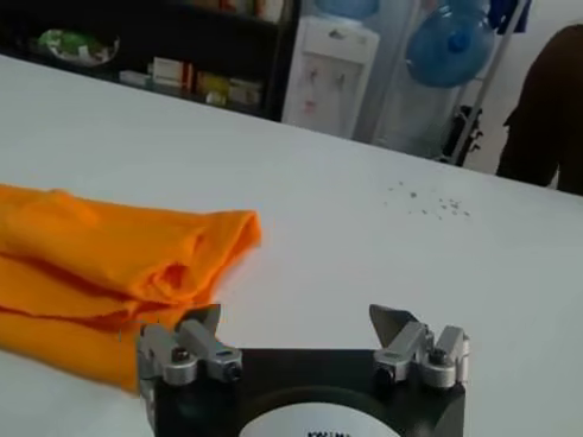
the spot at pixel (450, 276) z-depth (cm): 38.9
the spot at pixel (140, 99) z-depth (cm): 63.7
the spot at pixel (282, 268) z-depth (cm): 34.7
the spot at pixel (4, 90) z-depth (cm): 55.7
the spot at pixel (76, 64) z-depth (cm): 171.8
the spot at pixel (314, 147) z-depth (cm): 60.1
